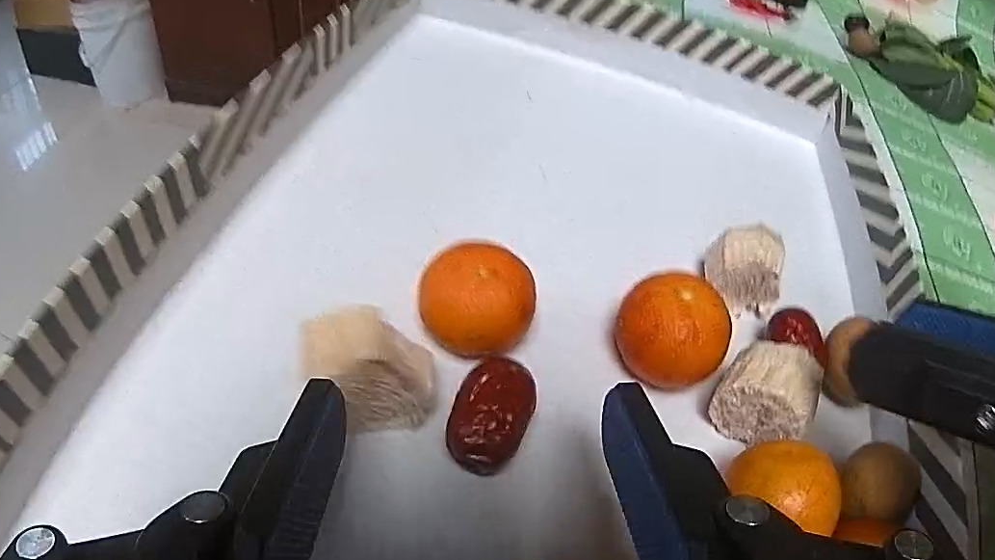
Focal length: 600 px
1. Find the distance between the red date seen at (489, 416) and the camera.
13.1 cm
2. Find the distance between the white tray seen at (575, 125) and the camera.
24.0 cm
3. Could you tell me the width of the red date seen at (489, 416)?
1.8 cm
4. Tell me how wide the pale chunk seen at (367, 365) is.
3.1 cm
